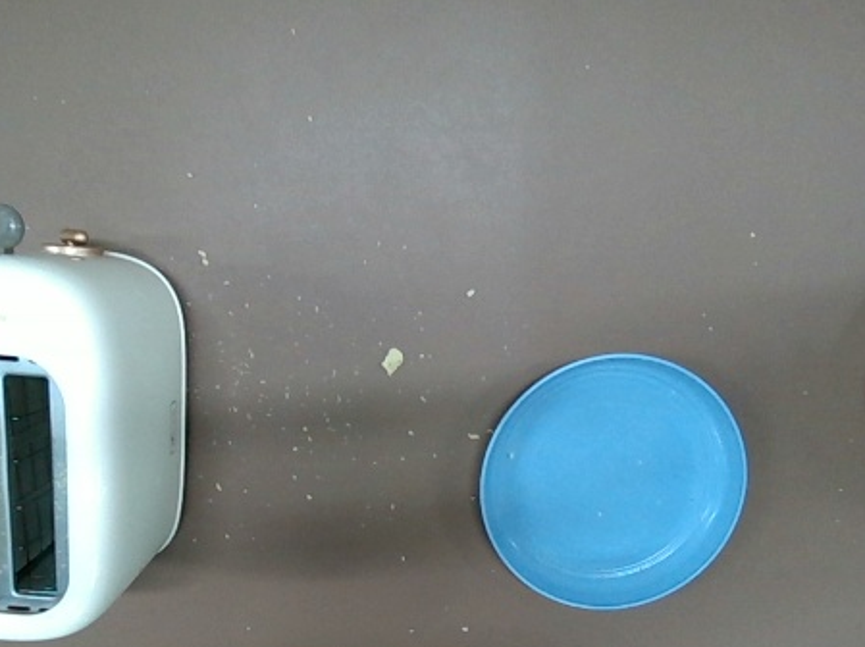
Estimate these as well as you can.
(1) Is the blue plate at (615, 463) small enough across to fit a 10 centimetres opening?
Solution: No
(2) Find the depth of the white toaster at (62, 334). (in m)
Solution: Approximately 0.393 metres.
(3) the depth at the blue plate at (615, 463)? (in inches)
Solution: Maybe 22.3 inches.
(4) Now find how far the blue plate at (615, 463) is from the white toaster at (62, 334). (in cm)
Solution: Looks like 39.3 centimetres.
